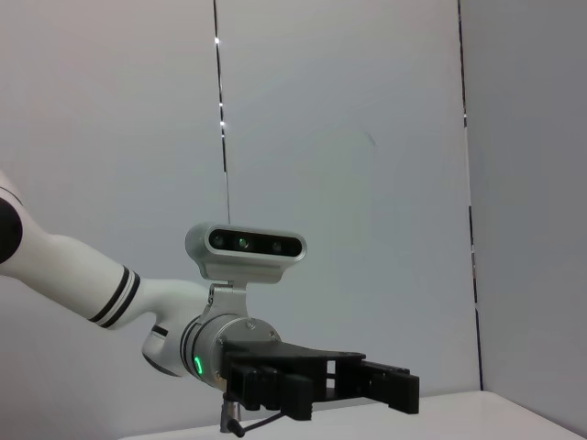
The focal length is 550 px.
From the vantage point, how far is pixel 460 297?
3.085 ft

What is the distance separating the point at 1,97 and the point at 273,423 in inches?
23.75

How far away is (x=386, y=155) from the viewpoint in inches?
35.94

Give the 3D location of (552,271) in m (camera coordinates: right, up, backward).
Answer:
(0.344, -0.069, -0.763)

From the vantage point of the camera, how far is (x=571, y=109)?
0.712 m

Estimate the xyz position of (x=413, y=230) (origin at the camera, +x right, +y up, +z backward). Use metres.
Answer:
(0.189, -0.015, -0.922)

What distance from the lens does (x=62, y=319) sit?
0.799m

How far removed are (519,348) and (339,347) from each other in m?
0.271

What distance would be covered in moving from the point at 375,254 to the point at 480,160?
230mm

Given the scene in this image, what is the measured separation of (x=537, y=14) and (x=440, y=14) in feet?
0.669

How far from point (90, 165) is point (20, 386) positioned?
0.326 m

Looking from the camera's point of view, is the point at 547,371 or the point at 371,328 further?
the point at 371,328

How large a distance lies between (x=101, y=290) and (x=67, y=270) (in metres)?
0.028

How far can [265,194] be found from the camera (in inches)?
34.10

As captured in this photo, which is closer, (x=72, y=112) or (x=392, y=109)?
(x=72, y=112)

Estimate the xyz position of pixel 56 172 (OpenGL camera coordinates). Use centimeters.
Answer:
(-34.6, 6.9, -79.6)

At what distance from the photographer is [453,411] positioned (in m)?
0.833

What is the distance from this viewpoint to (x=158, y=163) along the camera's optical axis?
829mm

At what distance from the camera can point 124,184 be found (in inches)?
32.18

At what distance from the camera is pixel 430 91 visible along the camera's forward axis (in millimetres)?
931
